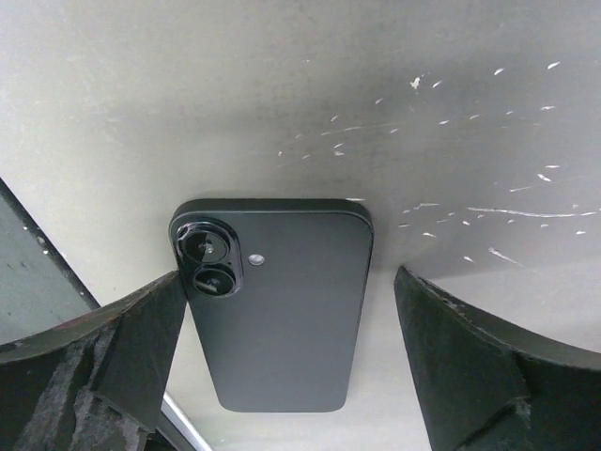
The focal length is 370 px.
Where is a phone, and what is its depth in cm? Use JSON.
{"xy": [274, 268], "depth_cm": 14.1}
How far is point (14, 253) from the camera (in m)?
0.14
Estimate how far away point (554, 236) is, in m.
0.14
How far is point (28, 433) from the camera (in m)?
0.06
